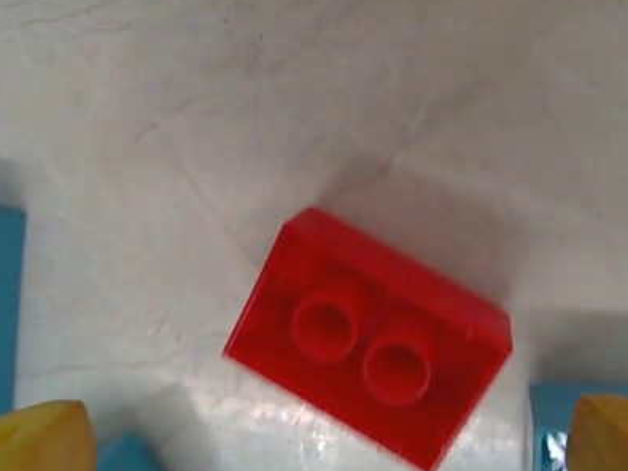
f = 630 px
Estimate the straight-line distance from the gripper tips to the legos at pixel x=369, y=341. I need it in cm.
3.1
